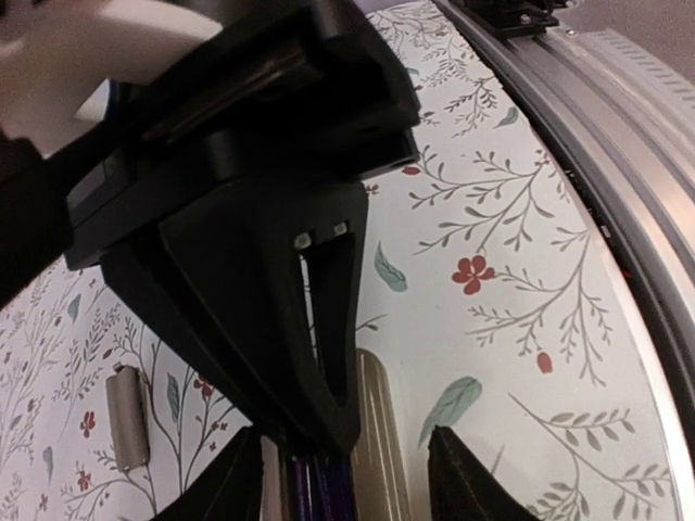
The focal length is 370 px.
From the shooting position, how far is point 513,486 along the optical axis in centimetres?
9.5

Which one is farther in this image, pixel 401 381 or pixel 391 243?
pixel 391 243

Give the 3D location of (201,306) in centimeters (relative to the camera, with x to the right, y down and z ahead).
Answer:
(-3.3, 1.2, 8.2)

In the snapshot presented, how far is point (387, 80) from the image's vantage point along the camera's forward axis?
65mm

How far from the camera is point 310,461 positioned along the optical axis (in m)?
0.097

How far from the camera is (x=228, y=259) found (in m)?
0.065

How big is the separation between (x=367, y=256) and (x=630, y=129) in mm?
175

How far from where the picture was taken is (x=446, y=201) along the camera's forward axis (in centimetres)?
18.1

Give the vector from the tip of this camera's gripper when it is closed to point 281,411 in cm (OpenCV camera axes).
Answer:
(-1.7, -0.9, 0.1)

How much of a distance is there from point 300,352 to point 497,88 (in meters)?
0.241

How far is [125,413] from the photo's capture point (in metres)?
0.158

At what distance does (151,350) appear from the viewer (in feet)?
0.619

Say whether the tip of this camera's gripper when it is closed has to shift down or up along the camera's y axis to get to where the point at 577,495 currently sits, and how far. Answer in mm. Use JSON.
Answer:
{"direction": "down", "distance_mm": 24}

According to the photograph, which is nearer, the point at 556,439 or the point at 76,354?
the point at 556,439

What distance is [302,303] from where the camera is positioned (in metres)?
0.078

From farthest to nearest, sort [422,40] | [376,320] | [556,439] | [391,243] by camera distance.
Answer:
[422,40] > [391,243] > [376,320] > [556,439]

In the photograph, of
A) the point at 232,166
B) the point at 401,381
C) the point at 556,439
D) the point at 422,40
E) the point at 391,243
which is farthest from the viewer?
the point at 422,40

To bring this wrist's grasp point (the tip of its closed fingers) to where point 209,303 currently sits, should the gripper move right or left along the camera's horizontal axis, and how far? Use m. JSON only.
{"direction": "left", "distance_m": 0.027}

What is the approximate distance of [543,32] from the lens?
0.265 meters

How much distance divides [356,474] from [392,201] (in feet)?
0.449

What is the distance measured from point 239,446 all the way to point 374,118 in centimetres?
8.0

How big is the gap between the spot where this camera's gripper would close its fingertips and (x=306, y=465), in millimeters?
15

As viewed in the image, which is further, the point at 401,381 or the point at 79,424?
the point at 79,424

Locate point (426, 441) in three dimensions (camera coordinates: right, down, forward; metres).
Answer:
(0.028, 0.064, 0.115)

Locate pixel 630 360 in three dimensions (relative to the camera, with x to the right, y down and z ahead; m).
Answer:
(0.103, 0.038, 0.103)

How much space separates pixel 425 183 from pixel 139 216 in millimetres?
156

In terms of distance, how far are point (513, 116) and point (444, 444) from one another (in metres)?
0.201
